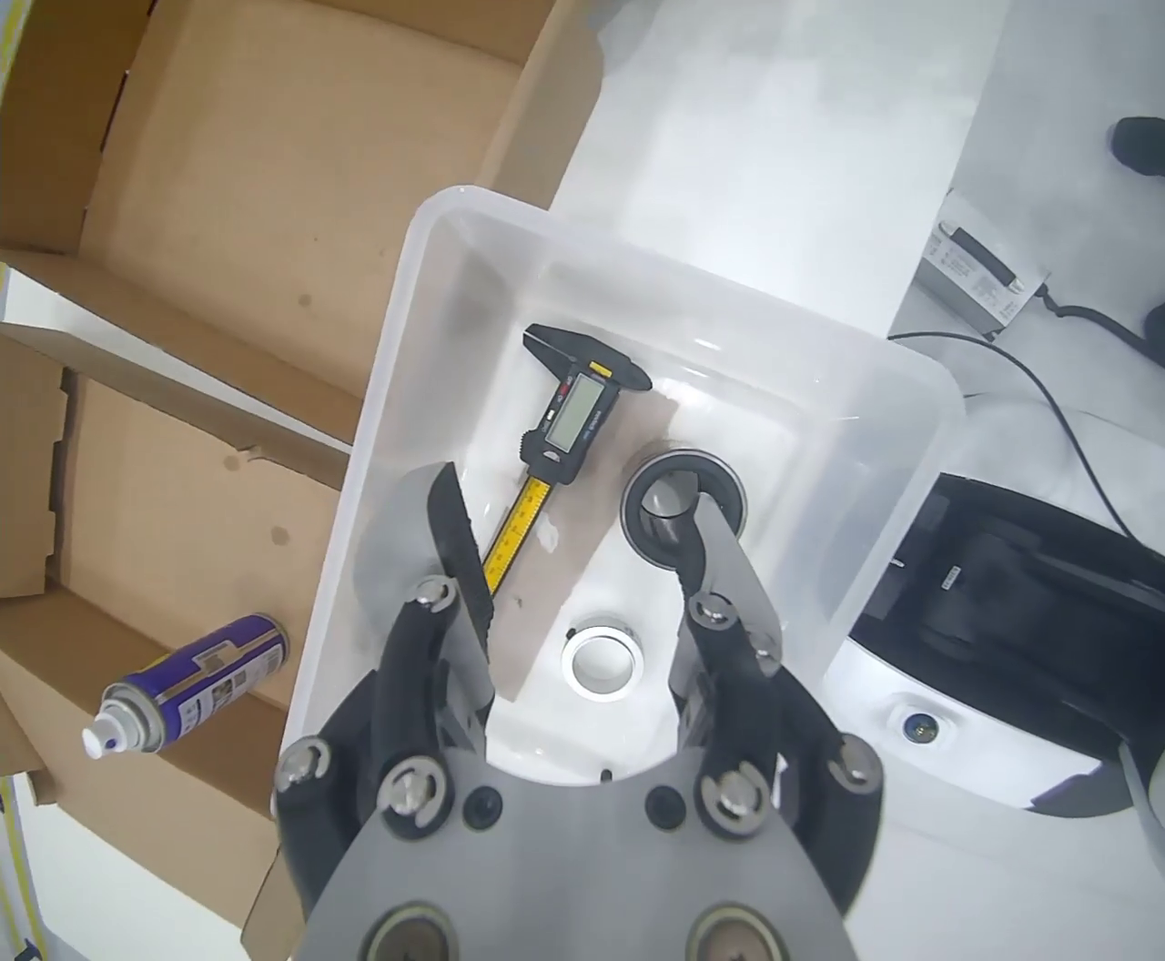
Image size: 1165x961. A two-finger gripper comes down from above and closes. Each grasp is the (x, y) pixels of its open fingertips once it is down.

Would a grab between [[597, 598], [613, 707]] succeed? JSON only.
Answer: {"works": true}

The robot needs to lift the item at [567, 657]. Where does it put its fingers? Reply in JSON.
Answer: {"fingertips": [[546, 645], [661, 663]]}

